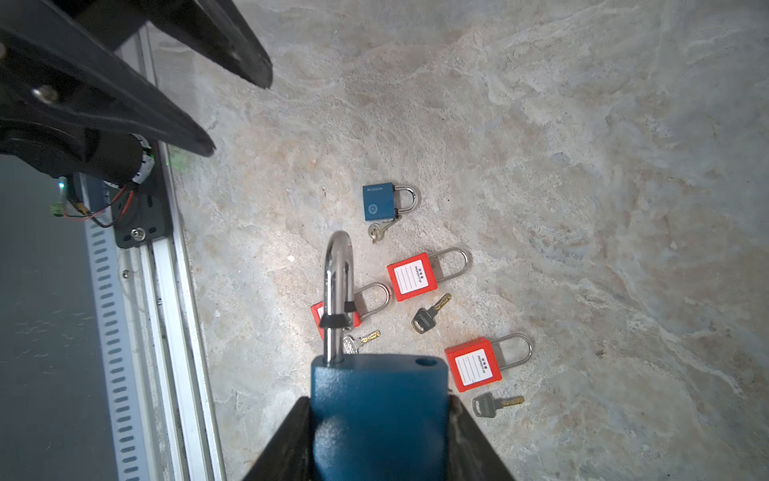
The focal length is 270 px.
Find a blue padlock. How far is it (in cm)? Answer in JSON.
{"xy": [380, 209], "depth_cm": 30.5}
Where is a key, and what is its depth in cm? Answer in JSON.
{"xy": [423, 323], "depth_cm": 30.2}
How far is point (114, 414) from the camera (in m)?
0.33
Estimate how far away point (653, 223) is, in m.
0.28
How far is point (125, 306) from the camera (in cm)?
34.1
